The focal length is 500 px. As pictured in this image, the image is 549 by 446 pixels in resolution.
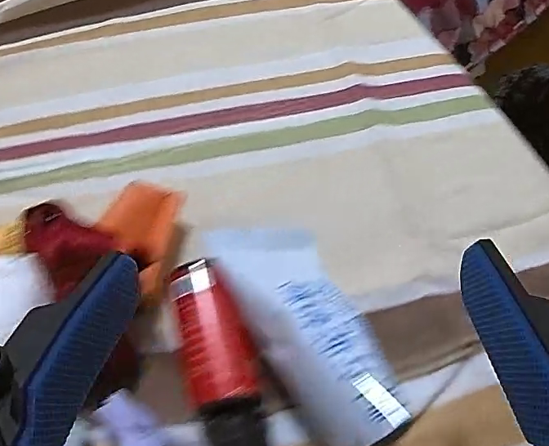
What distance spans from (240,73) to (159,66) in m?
0.05

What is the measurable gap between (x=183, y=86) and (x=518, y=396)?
9.02 inches

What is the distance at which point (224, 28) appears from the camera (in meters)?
0.29

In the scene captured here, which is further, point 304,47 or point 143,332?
point 304,47

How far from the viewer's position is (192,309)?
160mm

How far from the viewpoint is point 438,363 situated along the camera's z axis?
0.524ft

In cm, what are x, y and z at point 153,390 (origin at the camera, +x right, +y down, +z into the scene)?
(-4.2, 5.9, 16.4)

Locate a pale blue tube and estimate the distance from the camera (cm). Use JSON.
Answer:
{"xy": [324, 338], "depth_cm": 13.9}

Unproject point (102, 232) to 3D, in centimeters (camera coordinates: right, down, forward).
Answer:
(-5.8, 0.5, 16.3)

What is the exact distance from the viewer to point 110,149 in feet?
0.78

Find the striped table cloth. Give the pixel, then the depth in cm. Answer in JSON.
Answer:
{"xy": [143, 96], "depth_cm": 26.0}

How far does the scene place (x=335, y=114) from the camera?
0.24 m

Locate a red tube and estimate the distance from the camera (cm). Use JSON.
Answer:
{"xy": [212, 338], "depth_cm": 15.4}

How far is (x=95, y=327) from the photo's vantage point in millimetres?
98

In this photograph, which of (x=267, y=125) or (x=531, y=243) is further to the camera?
(x=267, y=125)

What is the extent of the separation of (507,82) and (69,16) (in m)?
0.33

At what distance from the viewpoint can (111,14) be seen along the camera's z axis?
12.37 inches

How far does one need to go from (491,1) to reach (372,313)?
30.77 inches

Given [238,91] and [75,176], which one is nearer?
[75,176]

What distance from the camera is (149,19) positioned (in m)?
0.31
